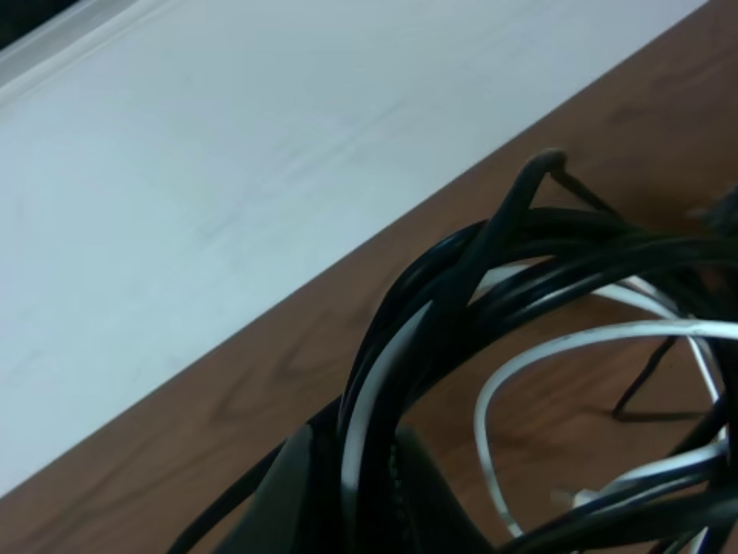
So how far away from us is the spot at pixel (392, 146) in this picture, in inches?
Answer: 23.8 in
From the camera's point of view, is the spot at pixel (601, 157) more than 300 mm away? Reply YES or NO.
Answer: YES
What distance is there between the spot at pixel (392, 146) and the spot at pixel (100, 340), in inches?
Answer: 16.1 in
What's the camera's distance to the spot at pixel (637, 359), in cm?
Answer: 44.5 cm
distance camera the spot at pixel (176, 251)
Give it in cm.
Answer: 54.7 cm
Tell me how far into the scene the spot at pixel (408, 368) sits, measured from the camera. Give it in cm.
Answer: 8.8 cm
